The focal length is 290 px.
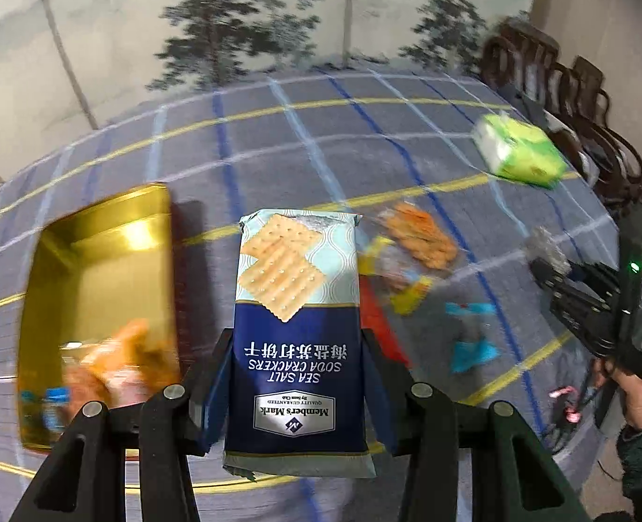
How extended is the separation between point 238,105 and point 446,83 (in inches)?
17.70

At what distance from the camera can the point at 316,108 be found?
39.6 cm

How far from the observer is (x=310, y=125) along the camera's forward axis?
1.206ft

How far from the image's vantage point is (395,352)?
208 millimetres

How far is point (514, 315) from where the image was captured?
232 millimetres

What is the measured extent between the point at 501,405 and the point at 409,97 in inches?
20.28

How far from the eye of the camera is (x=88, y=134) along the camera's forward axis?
14.98 inches

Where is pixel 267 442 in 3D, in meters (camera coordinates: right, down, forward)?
(-0.017, 0.062, 0.084)

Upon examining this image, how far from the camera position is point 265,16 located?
654mm

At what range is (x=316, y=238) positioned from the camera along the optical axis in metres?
0.118

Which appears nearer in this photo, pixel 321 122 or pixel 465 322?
pixel 465 322

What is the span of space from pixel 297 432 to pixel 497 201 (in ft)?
1.134

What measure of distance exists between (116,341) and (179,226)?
0.138 meters

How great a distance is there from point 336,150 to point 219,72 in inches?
28.40

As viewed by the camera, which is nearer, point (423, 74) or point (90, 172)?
point (90, 172)

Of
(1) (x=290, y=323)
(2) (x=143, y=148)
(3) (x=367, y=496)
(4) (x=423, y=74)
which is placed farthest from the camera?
(4) (x=423, y=74)

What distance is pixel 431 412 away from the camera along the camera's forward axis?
0.065 meters

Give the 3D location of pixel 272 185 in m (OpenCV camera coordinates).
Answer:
(-0.051, -0.081, 0.301)

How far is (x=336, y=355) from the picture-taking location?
0.100 m

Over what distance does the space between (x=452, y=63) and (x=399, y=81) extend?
0.870 m

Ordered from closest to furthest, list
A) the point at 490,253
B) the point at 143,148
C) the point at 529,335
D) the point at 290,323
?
the point at 290,323 < the point at 529,335 < the point at 490,253 < the point at 143,148

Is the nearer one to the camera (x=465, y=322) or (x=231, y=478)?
(x=231, y=478)

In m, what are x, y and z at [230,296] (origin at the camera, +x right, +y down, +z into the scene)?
(-0.075, 0.030, 0.231)
